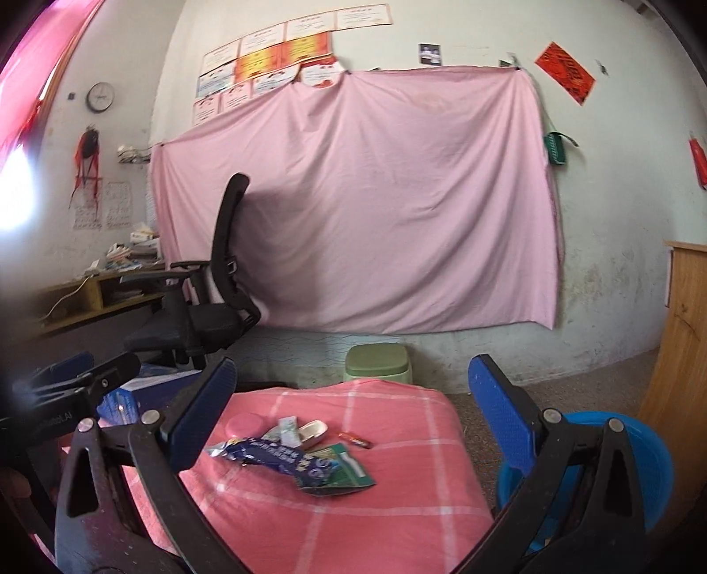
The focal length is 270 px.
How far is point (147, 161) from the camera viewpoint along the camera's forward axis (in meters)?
1.208

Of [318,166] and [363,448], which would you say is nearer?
[363,448]

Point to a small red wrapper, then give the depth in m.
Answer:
[354, 439], 0.270 m

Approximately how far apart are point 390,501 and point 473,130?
45.10 inches

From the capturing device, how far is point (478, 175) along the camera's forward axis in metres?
0.895

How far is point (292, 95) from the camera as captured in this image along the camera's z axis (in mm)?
983

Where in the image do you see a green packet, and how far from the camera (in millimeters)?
(340, 468), 219 millimeters

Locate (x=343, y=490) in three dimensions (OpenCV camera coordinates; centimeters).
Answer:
(-0.4, 18.1, 18.4)

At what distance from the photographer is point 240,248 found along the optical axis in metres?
1.123

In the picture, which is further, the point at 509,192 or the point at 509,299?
the point at 509,299

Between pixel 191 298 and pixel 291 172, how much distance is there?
30.83 inches

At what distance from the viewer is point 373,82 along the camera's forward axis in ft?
3.005

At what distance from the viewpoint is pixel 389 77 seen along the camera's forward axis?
90.1cm

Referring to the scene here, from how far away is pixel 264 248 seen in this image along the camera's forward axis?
3.631 ft

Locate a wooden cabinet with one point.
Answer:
[684, 353]

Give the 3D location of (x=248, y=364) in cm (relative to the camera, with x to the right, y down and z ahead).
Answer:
(-51.2, 42.8, 127.8)

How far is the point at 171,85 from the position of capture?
44.47 inches

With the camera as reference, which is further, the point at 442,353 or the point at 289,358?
the point at 289,358

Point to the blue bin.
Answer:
[656,471]

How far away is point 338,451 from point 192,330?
2.043 feet

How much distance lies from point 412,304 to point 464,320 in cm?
22.8
